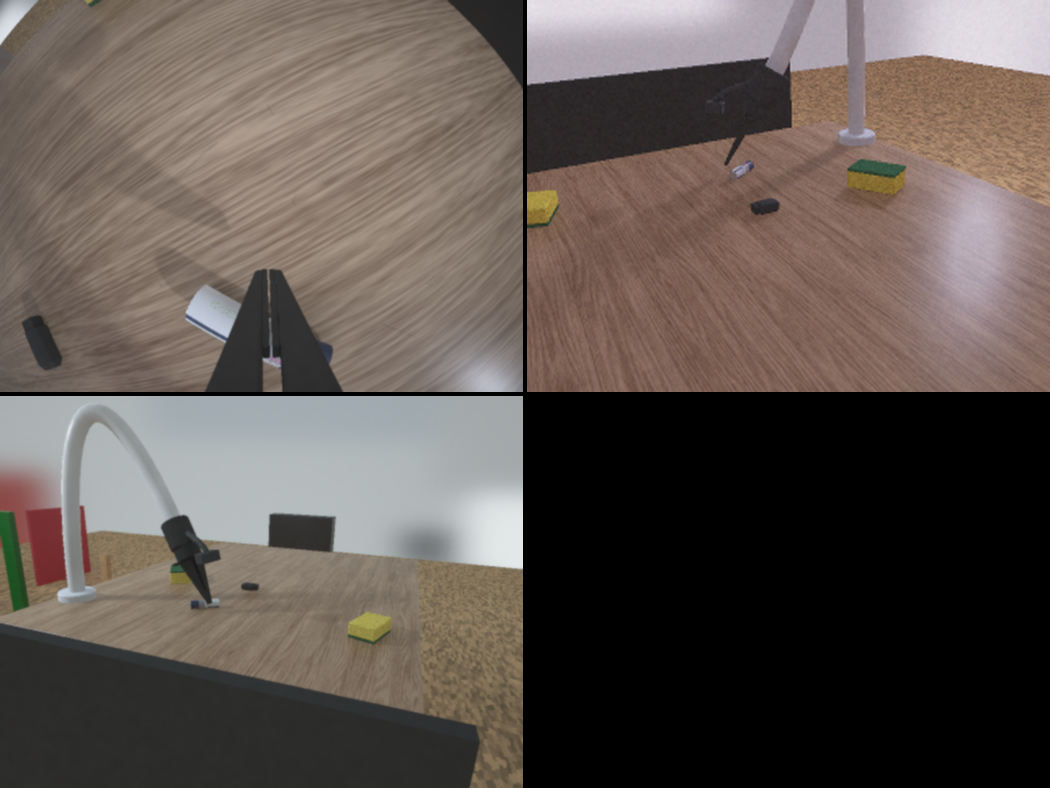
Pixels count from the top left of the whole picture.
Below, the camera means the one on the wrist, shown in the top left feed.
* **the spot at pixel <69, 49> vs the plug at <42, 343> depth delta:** 6.7cm
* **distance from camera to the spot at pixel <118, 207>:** 14.0cm
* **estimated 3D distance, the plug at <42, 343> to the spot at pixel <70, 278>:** 7.2cm
